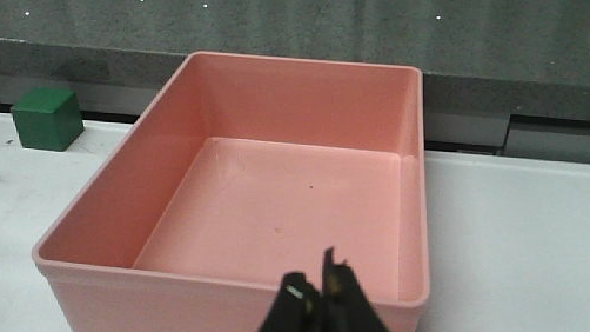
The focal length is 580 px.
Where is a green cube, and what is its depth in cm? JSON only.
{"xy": [47, 117], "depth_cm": 60.2}
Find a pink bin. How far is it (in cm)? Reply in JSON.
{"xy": [261, 163], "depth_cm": 60.4}
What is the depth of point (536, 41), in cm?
66.7
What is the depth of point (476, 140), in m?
0.636
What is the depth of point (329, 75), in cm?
58.7
